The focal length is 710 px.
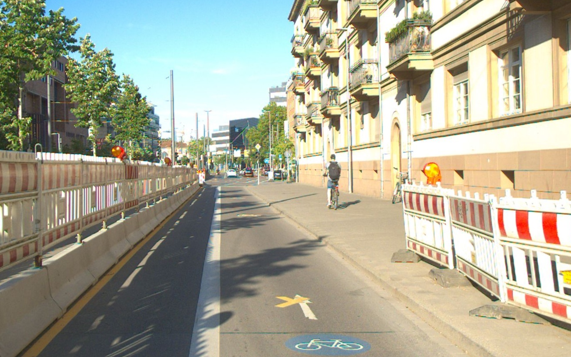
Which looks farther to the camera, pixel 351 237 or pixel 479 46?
pixel 479 46

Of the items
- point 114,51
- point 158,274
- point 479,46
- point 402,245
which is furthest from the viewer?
point 114,51

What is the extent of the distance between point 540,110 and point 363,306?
914cm

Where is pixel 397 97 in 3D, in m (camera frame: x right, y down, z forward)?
(4.32, -3.00, 27.72)

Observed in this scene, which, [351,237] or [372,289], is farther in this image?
[351,237]

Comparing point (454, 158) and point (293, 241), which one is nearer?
point (293, 241)

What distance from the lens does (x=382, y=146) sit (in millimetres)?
30310

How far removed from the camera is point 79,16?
17357 mm

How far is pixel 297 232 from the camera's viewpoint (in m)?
16.5

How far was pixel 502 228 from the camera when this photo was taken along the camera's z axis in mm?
6915

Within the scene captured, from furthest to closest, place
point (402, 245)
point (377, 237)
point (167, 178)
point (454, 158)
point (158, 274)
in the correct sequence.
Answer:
point (167, 178), point (454, 158), point (377, 237), point (402, 245), point (158, 274)

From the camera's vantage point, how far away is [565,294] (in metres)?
7.32

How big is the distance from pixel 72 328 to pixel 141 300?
1382 millimetres

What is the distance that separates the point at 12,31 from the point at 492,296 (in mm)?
12951

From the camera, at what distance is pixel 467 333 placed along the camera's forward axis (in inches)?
251

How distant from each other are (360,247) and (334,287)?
369 centimetres

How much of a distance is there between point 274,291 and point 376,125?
2491cm

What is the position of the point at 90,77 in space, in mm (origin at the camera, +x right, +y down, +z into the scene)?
(-7322, -3603, 26288)

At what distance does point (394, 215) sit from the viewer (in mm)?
19247

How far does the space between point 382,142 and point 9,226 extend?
25.3 m

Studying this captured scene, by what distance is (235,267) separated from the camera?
34.6 ft

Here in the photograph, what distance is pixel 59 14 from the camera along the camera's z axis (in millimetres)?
17427

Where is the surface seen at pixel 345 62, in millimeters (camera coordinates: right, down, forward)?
(3348, -6201, 40044)
